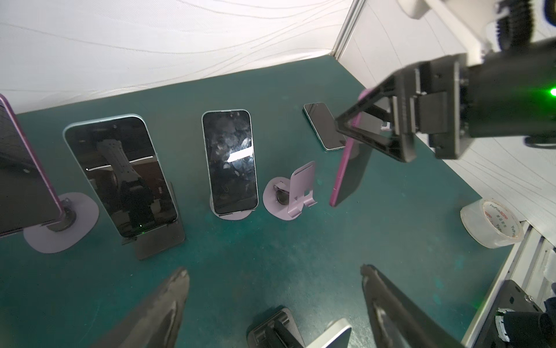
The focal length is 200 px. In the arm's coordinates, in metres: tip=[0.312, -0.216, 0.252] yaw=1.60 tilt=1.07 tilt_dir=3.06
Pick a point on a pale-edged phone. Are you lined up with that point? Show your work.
Pale-edged phone: at (334, 333)
Spot straight below the gripper: (239, 300)
Gap right in the picture ≈ 0.062 m
Gap up in the picture ≈ -0.026 m
Picture right, in the arm's axes = (cos(yaw), sin(yaw)) = (cos(1.60), sin(1.60)) = (-0.029, 1.000)
Picture up, in the arm's axes = (-sin(yaw), cos(yaw)) = (-1.000, -0.029)
Move = gap right · picture right + gap up · picture up = 0.062 · (-0.029, 1.000) + (-0.026) · (-1.000, -0.029) = (0.024, 0.063) m
Goal = tip + move = (0.312, -0.216) + (0.024, 0.063) = (0.336, -0.153) m
Length of the move = √(0.024² + 0.063²) = 0.067 m
Lined up (within 0.02 m)? 0.067 ≥ 0.02, so no
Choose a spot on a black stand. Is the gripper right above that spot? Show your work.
Black stand: at (275, 331)
Spot straight below the gripper: (239, 300)
Gap right in the picture ≈ 0.047 m
Gap up in the picture ≈ -0.033 m
Picture right, in the arm's axes = (cos(yaw), sin(yaw)) = (cos(1.60), sin(1.60)) = (-0.029, 1.000)
Picture up, in the arm's axes = (-sin(yaw), cos(yaw)) = (-1.000, -0.029)
Move = gap right · picture right + gap up · picture up = 0.047 · (-0.029, 1.000) + (-0.033) · (-1.000, -0.029) = (0.032, 0.048) m
Goal = tip + move = (0.312, -0.216) + (0.032, 0.048) = (0.344, -0.168) m
Length of the move = √(0.032² + 0.048²) = 0.058 m
Lined up (within 0.02 m)? 0.058 ≥ 0.02, so no
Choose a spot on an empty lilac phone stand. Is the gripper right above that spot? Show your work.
Empty lilac phone stand: at (296, 196)
Spot straight below the gripper: (239, 300)
Gap right in the picture ≈ 0.079 m
Gap up in the picture ≈ 0.137 m
Picture right, in the arm's axes = (cos(yaw), sin(yaw)) = (cos(1.60), sin(1.60)) = (-0.029, 1.000)
Picture up, in the arm's axes = (-sin(yaw), cos(yaw)) = (-1.000, -0.029)
Move = gap right · picture right + gap up · picture up = 0.079 · (-0.029, 1.000) + 0.137 · (-1.000, -0.029) = (-0.139, 0.075) m
Goal = tip + move = (0.312, -0.216) + (-0.139, 0.075) = (0.173, -0.141) m
Length of the move = √((-0.139)² + 0.075²) = 0.158 m
Lined up (within 0.02 m)? 0.158 ≥ 0.02, so no
